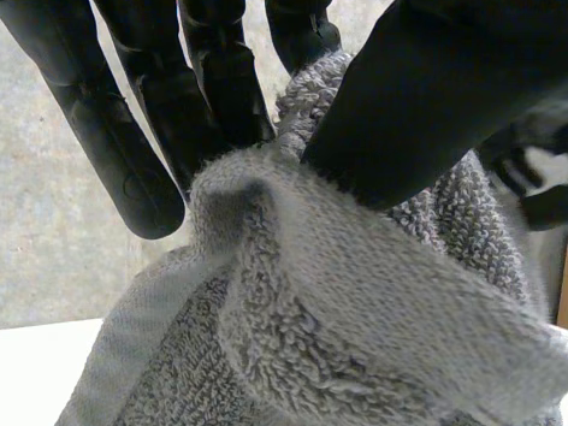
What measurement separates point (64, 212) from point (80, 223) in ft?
0.093

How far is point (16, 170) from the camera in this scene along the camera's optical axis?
68.8 centimetres

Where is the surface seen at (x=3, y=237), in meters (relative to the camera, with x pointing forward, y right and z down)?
(0.690, -0.416, 0.037)

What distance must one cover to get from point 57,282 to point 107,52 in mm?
365

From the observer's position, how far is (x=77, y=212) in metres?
0.735

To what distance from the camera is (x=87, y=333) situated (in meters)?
0.716

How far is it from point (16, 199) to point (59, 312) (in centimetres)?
18.9

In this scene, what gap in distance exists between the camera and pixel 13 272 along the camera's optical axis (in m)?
0.702

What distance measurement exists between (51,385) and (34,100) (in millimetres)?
403

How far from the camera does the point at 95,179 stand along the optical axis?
743 mm

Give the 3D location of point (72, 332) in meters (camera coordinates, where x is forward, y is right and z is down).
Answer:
(0.713, -0.324, 0.184)

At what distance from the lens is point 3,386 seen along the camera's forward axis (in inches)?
22.78

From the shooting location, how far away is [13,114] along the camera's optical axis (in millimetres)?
678

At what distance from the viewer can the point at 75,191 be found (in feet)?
2.395

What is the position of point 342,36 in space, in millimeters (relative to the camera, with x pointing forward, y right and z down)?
(930, 113, -343)

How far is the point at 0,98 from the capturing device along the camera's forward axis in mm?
668
